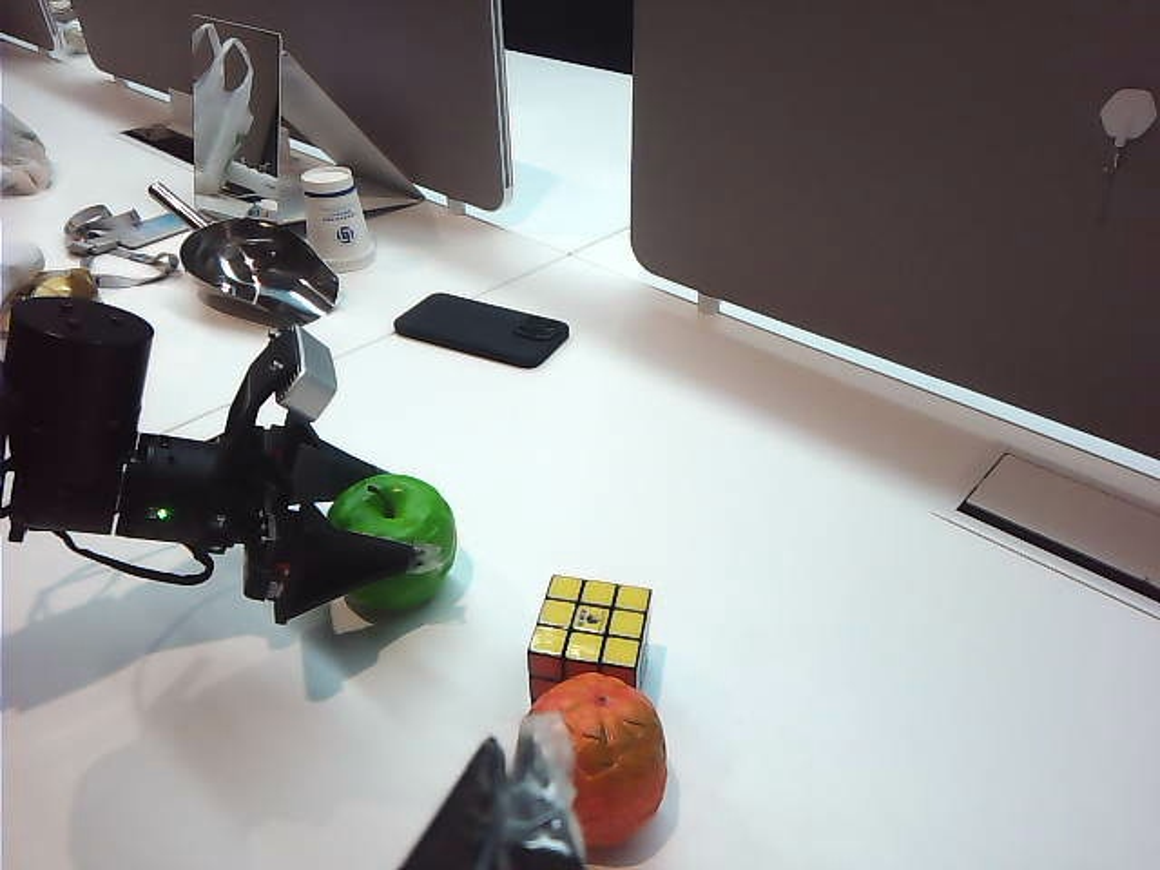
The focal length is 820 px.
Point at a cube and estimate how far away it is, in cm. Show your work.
Position in the image: (593, 620)
Endpoints: (531, 636), (644, 647)
Span in pixels = sqrt((644 - 531)^2 + (647 - 636)^2) = 114 px
True span ≈ 6.0 cm
Depth = focal length * true span / span in pixels = 820 * 6.0 / 114 = 43.2 cm
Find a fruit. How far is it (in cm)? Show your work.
Position in the image: (613, 724)
Endpoints: (575, 768), (662, 732)
Span in pixels = sqrt((662 - 575)^2 + (768 - 732)^2) = 94 px
True span ≈ 4.5 cm
Depth = focal length * true span / span in pixels = 820 * 4.5 / 94 = 39.3 cm
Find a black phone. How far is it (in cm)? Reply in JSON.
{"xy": [477, 327], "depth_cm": 80.2}
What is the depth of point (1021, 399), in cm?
65.8
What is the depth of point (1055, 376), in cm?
63.1
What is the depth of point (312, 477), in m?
0.515
